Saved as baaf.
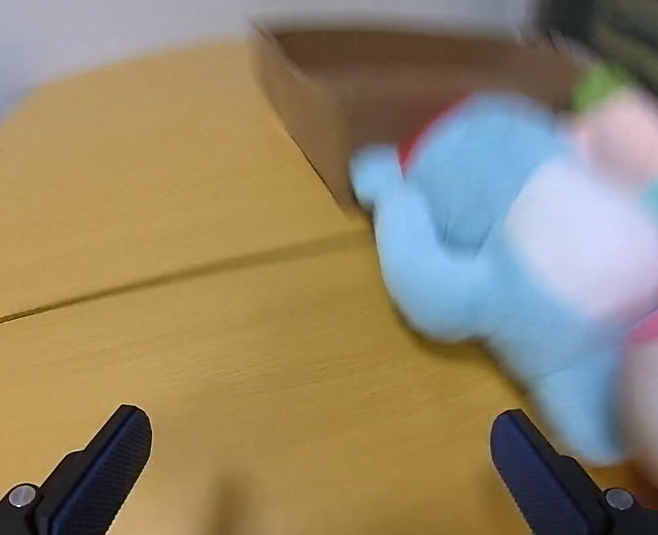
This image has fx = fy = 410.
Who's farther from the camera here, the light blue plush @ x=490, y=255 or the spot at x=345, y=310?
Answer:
the spot at x=345, y=310
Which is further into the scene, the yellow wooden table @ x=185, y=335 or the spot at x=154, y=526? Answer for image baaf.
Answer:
the yellow wooden table @ x=185, y=335
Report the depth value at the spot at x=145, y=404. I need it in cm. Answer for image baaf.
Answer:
16.1cm
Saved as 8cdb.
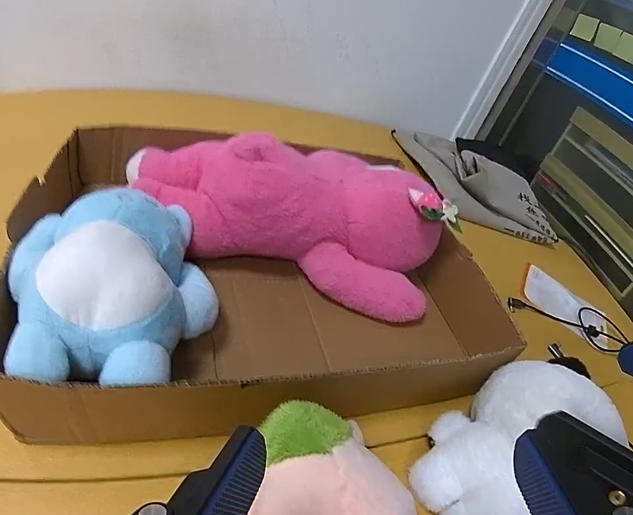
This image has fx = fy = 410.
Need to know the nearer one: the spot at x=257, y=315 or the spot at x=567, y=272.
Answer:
the spot at x=257, y=315
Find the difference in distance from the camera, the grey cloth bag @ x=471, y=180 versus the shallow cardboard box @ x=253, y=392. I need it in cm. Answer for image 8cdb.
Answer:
48.0cm
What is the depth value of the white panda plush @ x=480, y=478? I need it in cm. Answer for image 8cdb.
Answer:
24.2cm
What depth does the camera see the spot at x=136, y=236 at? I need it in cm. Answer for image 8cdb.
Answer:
26.7cm
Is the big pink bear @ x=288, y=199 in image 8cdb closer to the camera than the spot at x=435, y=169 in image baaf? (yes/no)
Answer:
no
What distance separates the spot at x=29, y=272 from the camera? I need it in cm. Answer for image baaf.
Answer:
21.9cm
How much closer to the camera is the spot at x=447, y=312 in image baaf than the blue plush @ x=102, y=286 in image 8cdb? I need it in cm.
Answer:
7.3cm
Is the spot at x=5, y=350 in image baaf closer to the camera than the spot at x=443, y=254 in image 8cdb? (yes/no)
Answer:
yes
